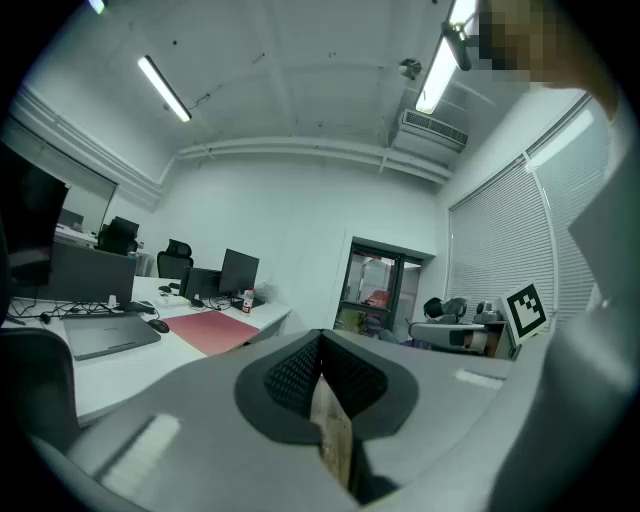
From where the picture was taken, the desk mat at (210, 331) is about 0.6 meters away.
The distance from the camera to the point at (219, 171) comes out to 2.3 meters.
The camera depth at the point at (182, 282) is 0.8 meters.
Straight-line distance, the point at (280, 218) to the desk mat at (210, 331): 1.7 meters.
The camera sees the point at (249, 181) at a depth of 2.2 meters.
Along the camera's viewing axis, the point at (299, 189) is 2.1 meters out.
